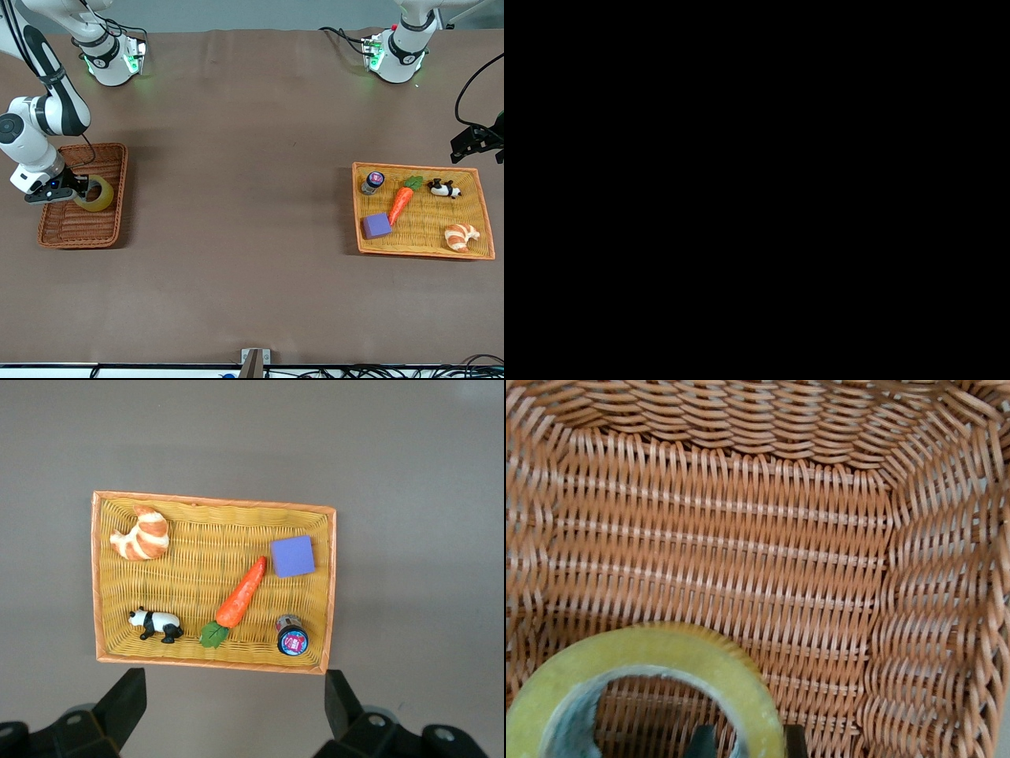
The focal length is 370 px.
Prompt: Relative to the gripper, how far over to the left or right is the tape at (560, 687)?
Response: left: 73 millimeters

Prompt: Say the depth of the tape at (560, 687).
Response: ~145 millimeters

